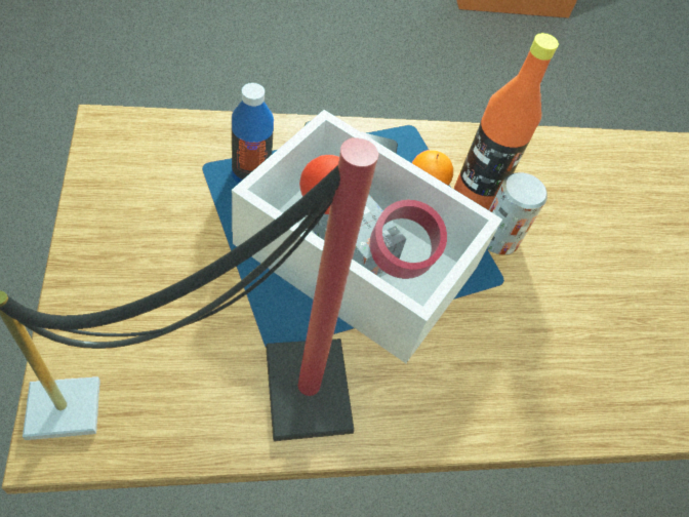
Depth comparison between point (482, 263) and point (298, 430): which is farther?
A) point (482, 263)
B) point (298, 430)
A

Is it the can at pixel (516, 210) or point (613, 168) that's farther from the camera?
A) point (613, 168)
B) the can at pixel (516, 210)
A

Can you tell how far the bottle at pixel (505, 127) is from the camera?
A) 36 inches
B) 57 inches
A

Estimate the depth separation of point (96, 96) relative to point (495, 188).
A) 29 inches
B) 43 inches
B

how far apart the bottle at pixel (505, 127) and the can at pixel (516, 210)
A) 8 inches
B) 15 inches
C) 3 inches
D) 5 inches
D

